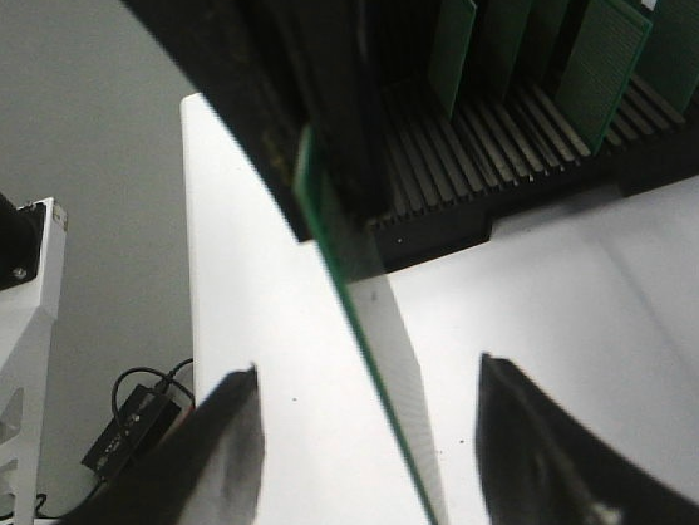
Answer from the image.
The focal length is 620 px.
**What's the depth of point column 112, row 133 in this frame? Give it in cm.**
186.6cm

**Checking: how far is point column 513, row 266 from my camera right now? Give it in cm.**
36.9cm

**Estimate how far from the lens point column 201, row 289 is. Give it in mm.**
418mm

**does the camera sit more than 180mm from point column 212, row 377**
Yes

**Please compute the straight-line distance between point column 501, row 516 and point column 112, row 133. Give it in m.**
1.961m

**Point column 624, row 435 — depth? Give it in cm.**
30.0cm

